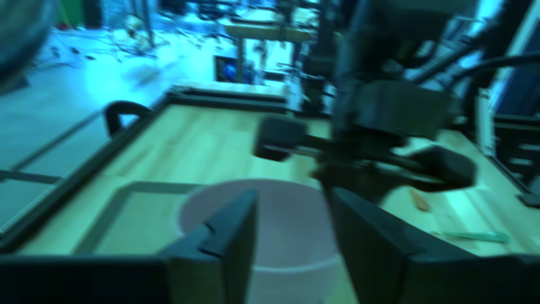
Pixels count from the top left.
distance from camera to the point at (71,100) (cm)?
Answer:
274.4 cm
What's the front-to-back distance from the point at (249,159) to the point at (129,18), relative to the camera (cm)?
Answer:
330.2 cm
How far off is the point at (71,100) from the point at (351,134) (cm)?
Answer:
332.9 cm
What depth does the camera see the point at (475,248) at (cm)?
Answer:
37.0 cm
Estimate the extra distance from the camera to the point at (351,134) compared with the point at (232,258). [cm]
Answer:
15.0 cm
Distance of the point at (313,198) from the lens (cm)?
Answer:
26.9 cm
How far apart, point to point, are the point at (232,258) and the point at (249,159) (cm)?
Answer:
45.4 cm
